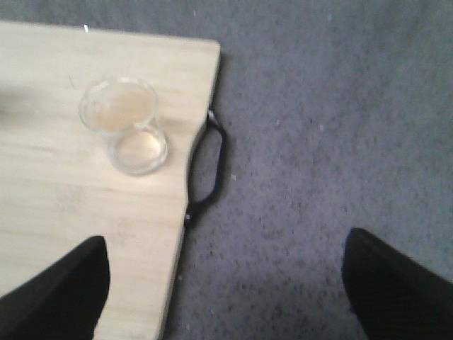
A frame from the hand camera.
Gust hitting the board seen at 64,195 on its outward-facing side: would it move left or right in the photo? right
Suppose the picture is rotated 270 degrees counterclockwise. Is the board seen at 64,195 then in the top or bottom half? top
